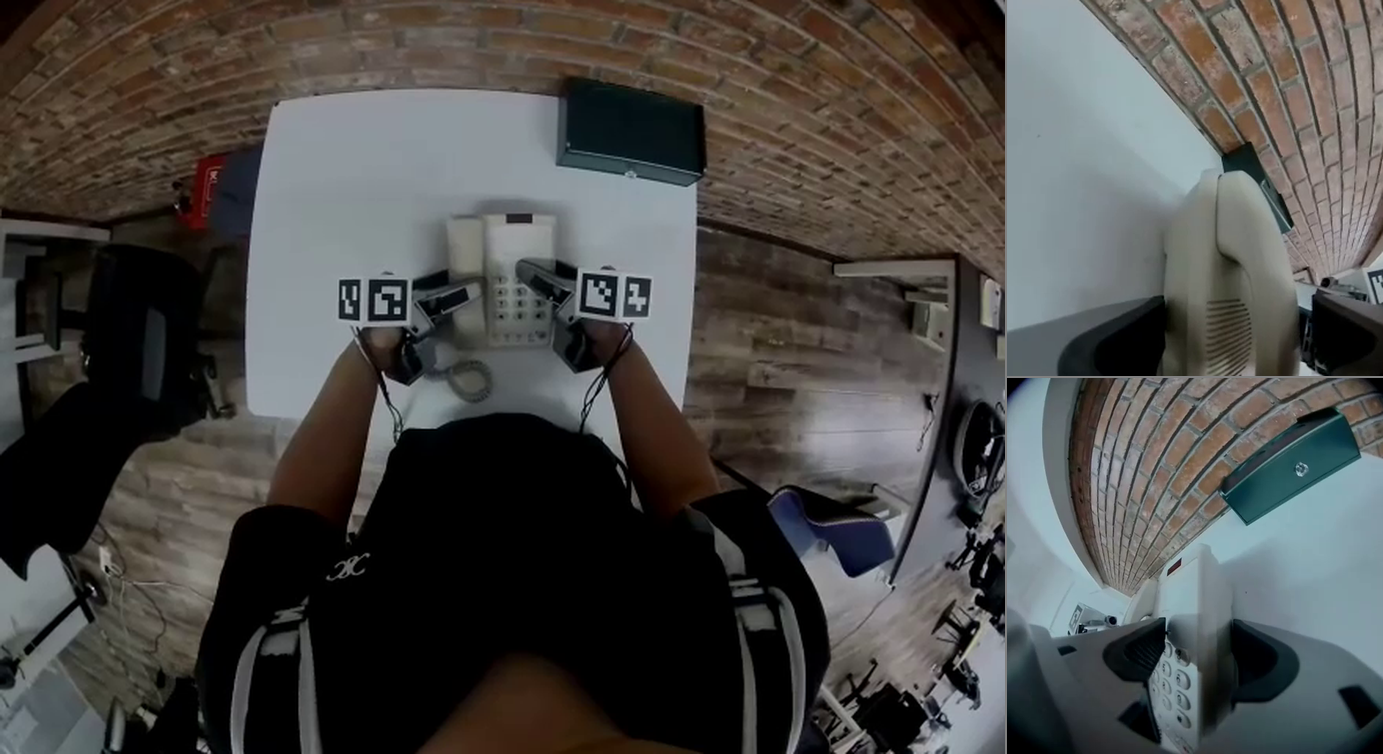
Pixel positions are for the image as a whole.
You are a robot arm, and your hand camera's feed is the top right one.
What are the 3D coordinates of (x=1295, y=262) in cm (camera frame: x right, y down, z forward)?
(74.6, 56.4, 108.8)

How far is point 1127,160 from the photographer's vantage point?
0.649 feet

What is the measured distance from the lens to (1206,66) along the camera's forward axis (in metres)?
0.293

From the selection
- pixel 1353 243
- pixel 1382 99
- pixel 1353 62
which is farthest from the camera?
pixel 1353 243

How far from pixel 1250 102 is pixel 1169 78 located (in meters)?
0.162

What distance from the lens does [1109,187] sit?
16.9 cm

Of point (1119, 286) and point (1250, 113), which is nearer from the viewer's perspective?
point (1119, 286)

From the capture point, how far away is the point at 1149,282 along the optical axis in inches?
6.02

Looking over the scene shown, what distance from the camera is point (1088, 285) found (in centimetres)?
11.7

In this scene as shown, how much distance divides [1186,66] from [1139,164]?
0.699 feet

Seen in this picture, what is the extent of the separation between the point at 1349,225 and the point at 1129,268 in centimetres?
111.1

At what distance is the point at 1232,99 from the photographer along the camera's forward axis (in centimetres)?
33.4

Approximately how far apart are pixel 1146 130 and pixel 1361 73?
1.510ft

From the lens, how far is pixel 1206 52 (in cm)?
27.6

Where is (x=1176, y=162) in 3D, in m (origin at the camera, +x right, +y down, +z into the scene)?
(-0.027, -0.039, 0.268)

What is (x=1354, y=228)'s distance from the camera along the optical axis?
0.768 metres

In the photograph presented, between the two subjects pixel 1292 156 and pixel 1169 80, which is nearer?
pixel 1169 80

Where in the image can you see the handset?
(1226, 310)
